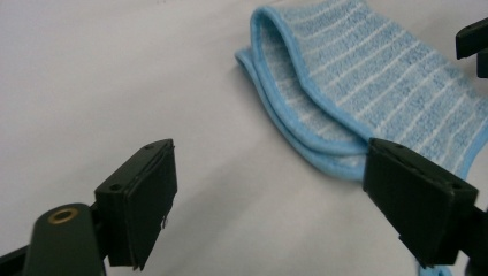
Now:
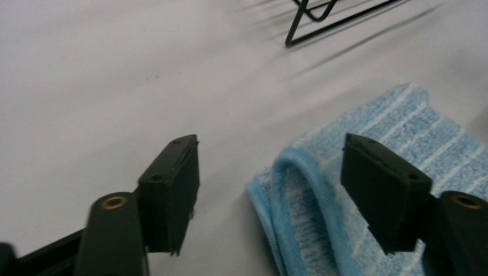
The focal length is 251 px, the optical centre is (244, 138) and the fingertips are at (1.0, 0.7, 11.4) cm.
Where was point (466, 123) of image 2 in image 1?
[412, 27]
